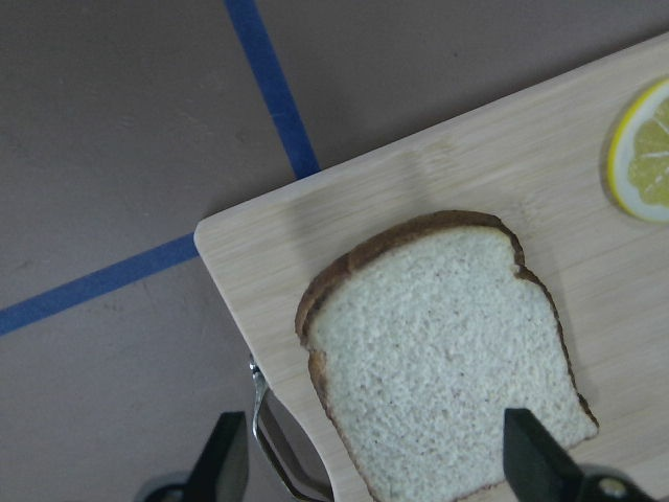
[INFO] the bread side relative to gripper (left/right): right
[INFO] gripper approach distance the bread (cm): 3.6
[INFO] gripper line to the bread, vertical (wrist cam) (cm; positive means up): 2.5
